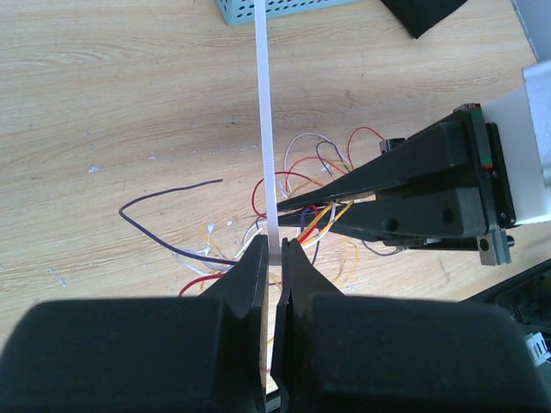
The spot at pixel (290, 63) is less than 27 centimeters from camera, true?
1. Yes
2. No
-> 2
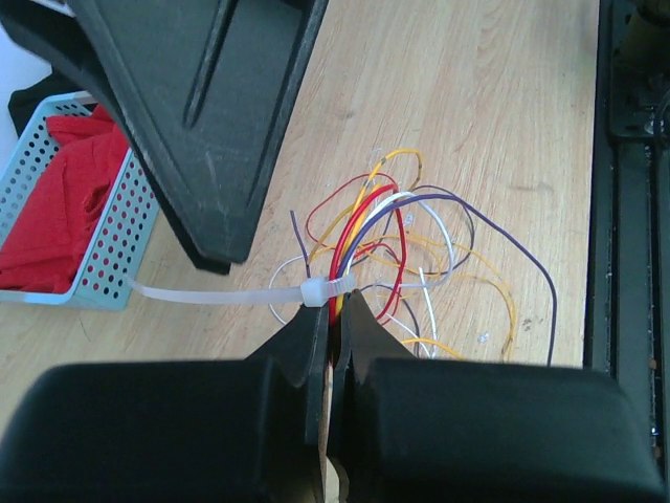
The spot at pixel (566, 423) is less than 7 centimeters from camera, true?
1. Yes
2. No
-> 1
